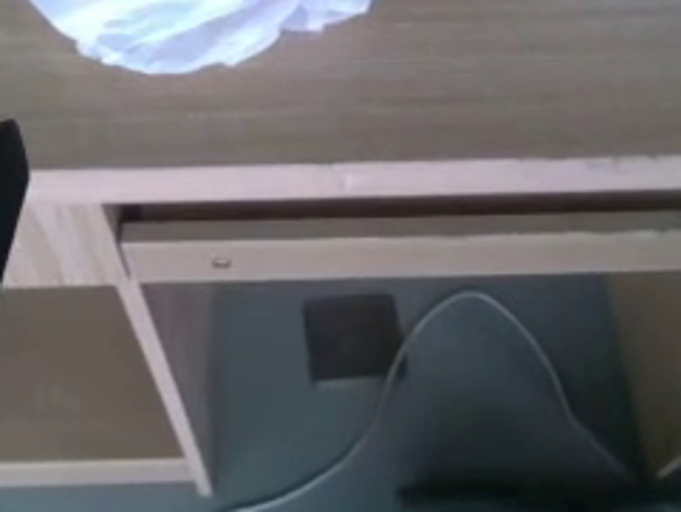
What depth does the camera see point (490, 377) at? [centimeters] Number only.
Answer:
113.8
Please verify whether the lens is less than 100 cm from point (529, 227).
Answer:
Yes
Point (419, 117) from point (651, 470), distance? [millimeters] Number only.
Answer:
764
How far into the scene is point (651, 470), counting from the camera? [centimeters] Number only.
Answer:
107.9
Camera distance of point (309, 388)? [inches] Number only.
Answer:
44.2
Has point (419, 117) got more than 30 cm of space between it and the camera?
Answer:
Yes
